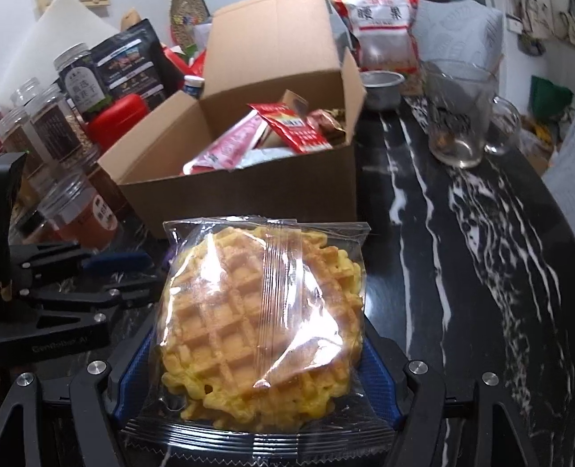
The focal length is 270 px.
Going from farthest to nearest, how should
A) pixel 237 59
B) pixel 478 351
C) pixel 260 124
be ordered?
pixel 237 59
pixel 260 124
pixel 478 351

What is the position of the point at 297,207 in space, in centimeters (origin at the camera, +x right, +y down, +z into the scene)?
(0.8, -2.1, 22.7)

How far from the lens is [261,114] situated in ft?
0.900

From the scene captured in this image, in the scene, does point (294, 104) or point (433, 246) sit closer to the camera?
point (433, 246)

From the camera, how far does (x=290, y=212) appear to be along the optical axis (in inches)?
9.16

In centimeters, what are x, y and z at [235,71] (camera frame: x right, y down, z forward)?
(-7.8, -26.2, 38.2)

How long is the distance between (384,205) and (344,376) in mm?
205

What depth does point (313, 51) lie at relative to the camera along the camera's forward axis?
34.6cm

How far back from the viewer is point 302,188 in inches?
8.31

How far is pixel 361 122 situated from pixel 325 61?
0.109 m

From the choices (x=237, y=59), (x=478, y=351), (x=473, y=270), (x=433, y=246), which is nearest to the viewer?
(x=478, y=351)

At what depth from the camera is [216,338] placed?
0.281 ft

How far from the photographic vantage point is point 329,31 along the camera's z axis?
0.341 meters

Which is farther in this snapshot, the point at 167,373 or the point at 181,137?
the point at 181,137

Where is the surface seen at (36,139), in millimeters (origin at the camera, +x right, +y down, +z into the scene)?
(-343, -134, 243)

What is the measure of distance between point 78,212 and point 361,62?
1.691 feet

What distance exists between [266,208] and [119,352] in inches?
6.88

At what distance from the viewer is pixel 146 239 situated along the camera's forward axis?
12.39 inches

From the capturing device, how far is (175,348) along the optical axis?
3.31 inches

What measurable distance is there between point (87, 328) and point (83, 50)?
376mm

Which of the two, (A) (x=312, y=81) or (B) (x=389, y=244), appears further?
(A) (x=312, y=81)

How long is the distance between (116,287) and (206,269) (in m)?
0.090

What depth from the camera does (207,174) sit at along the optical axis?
209 millimetres
